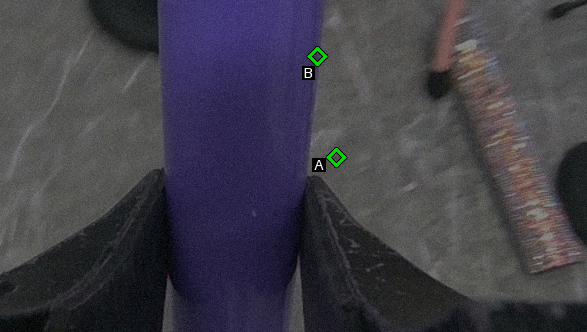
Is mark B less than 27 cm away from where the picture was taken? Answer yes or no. Yes
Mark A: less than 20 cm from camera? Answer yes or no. No
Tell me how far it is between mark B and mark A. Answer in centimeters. 33.3 cm
